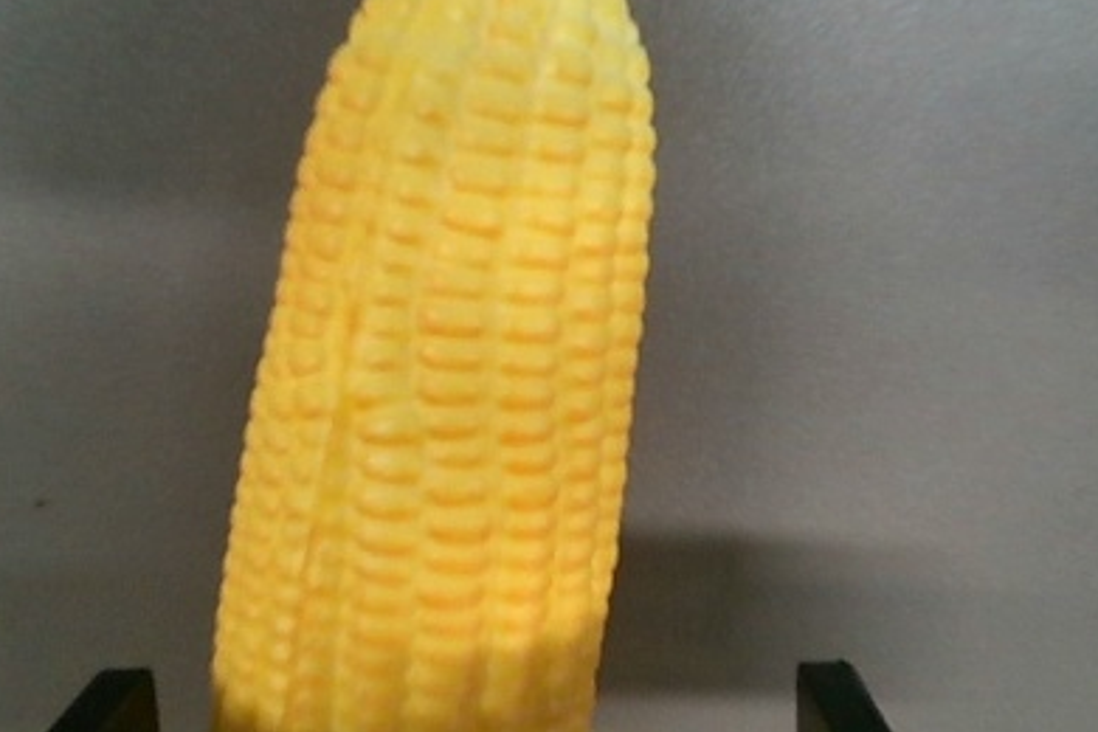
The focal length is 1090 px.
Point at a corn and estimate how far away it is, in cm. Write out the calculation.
Position in the image: (443, 395)
Edge pixels: (270, 325), (631, 372)
Size in pixels = √((631 - 270)² + (372 - 325)²) = 364 px
Physical size ≈ 4.1 cm
Depth = focal length · physical size / size in pixels = 1090 · 4.1 / 364 = 12.3 cm
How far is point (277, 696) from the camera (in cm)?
12.2
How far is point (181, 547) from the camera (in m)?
0.163
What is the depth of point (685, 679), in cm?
17.0
